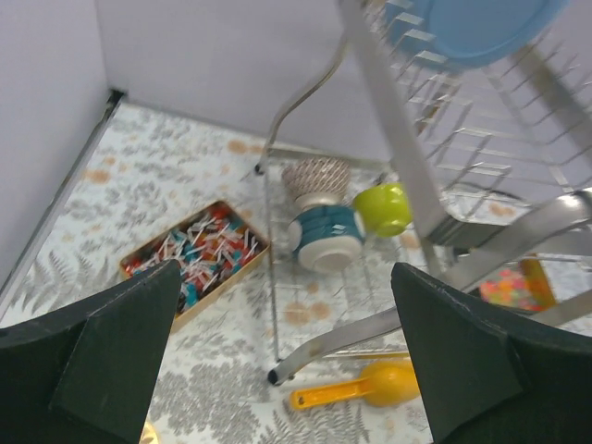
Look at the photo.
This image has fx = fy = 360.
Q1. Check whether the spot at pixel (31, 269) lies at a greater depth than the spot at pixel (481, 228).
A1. yes

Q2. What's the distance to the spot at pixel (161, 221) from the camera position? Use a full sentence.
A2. In this image, the depth of the spot at pixel (161, 221) is roughly 58.3 cm.

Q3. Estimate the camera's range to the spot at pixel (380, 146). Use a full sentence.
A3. The spot at pixel (380, 146) has a depth from the camera of 78.5 cm.

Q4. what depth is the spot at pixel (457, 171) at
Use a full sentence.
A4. From the lens, the spot at pixel (457, 171) is about 86.9 cm away.

